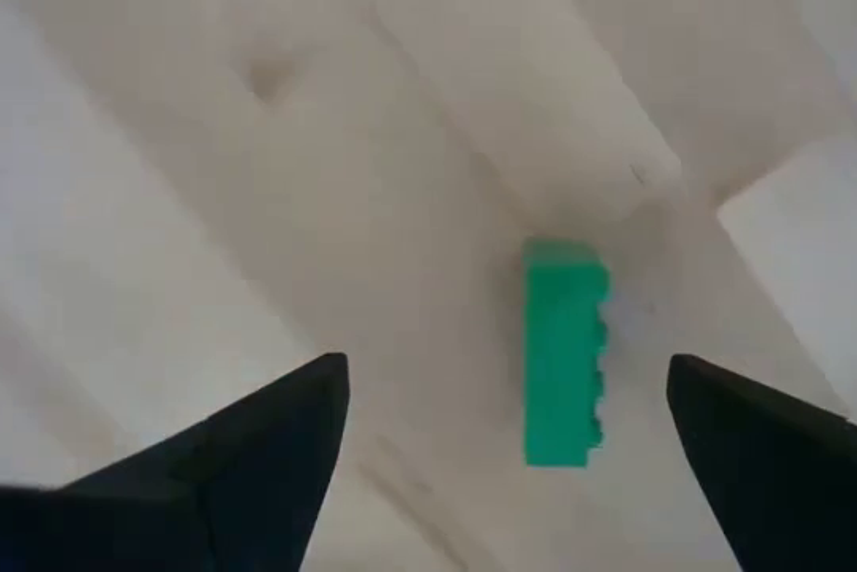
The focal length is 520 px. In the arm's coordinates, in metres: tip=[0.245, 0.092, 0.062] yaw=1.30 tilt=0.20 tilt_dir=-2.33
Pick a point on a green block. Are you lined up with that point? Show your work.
Green block: pixel (565, 353)
Spot straight below the gripper: (527, 315)
Error right in the image ~ 0.011 m
Error up in the image ~ -0.011 m
Image right, in the arm's axes = (cos(yaw), sin(yaw)) = (cos(1.30), sin(1.30)) = (0.267, 0.964)
Image up, in the arm's axes = (-sin(yaw), cos(yaw)) = (-0.964, 0.267)
Move = error right * image right + error up * image up = 0.011 * (0.267, 0.964) + (-0.011) * (-0.964, 0.267) = (0.014, 0.008) m
Target = tip + move = (0.245, 0.092) + (0.014, 0.008) = (0.259, 0.100) m
Distance to move = sqrt(0.014**2 + 0.008**2) = 0.016 m
Lined up (within 0.02 m)? 0.016 < 0.02, so yes
